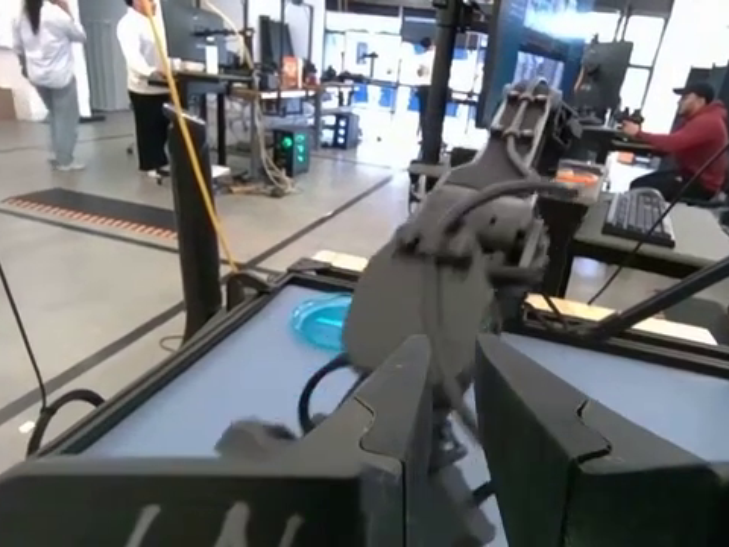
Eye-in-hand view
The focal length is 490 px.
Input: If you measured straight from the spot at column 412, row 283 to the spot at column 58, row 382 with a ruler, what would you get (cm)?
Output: 213.7 centimeters.
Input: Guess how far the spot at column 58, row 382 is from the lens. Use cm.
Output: 195.5 centimeters.
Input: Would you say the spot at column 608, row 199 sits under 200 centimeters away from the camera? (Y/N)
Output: Y.
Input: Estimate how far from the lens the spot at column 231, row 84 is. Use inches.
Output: 170.9 inches.
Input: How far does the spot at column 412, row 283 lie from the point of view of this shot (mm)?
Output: 219 millimeters.
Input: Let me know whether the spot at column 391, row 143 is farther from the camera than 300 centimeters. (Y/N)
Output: Y.
